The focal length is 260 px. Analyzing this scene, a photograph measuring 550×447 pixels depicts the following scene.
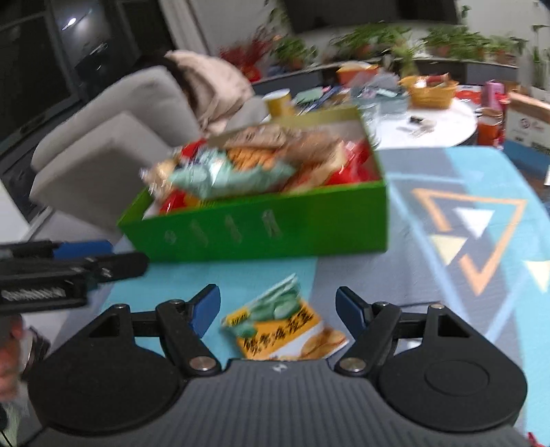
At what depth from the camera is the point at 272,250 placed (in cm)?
22.1

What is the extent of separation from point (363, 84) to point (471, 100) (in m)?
1.591

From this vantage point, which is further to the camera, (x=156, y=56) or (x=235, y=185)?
(x=156, y=56)

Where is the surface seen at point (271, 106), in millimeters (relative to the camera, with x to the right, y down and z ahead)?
(-22, -387, 742)

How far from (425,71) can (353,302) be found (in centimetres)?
234.1

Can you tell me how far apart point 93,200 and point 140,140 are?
0.266 meters

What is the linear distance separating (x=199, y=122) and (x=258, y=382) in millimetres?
739

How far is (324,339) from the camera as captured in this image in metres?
0.153

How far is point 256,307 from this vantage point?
0.605 ft

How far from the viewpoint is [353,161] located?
0.218m

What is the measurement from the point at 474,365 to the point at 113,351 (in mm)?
94

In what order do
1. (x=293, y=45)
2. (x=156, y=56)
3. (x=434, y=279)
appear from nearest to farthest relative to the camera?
(x=434, y=279) → (x=156, y=56) → (x=293, y=45)

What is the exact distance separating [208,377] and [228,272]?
7.49 inches

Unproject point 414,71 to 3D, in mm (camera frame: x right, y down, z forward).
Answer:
(555, -638, 784)

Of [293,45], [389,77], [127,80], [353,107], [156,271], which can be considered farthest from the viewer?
[293,45]

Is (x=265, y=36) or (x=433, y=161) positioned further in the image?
(x=265, y=36)

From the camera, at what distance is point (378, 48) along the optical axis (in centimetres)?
164.9

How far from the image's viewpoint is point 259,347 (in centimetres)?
15.7

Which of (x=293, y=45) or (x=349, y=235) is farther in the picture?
(x=293, y=45)

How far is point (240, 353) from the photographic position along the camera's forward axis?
6.76 inches

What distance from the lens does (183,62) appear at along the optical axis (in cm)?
55.2

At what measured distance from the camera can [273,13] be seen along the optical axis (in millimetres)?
1659

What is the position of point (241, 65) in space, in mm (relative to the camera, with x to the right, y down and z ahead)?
(-335, -1477, 1965)
